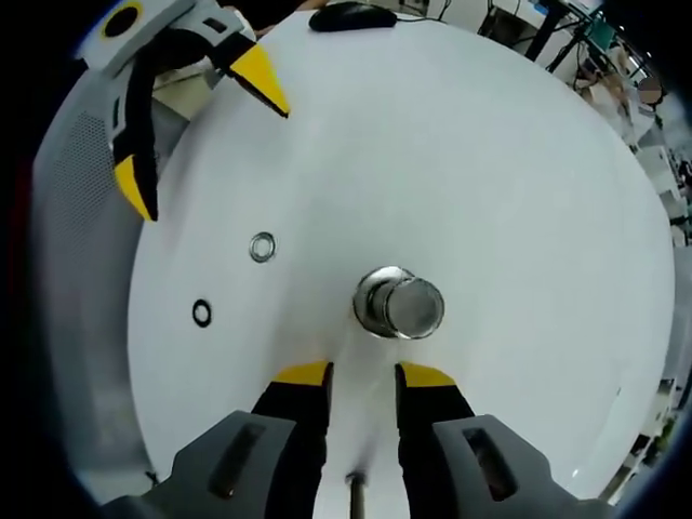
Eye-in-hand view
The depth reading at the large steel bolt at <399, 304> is 6 centimeters.
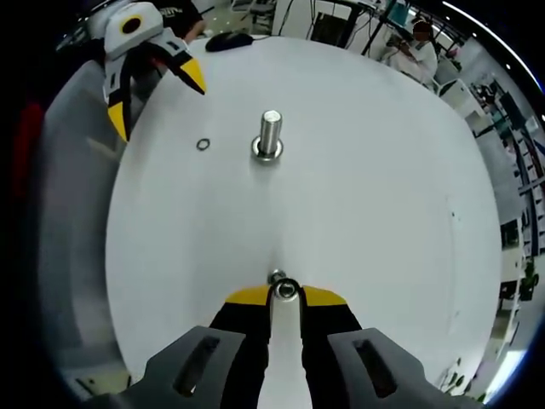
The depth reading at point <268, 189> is 20 centimeters.
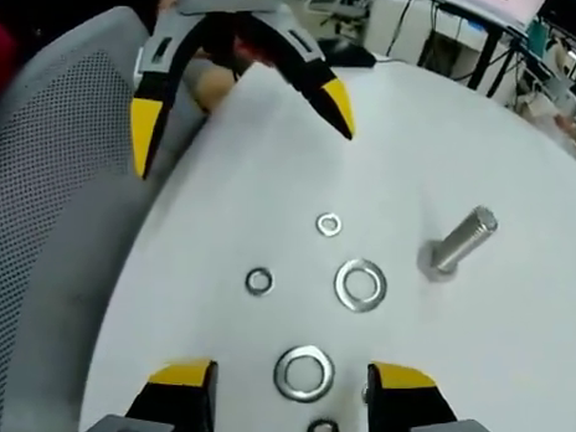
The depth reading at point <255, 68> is 33 centimeters.
